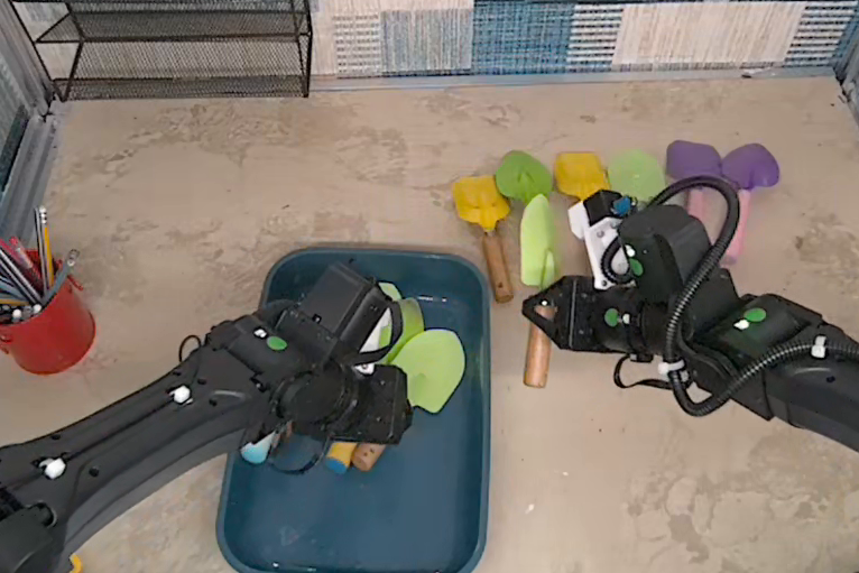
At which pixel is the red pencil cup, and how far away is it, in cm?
(59, 335), 97.3 cm
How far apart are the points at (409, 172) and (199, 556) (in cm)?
52.2
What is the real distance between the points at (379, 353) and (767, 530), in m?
0.446
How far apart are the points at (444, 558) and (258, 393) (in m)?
0.351
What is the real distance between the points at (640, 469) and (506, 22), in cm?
61.9
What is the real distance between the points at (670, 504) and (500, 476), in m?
0.172
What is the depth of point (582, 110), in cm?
120.4
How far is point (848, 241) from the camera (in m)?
1.051
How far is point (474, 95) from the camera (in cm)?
121.6
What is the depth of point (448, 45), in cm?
123.0
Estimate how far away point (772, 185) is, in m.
1.102
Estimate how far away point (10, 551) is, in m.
0.421
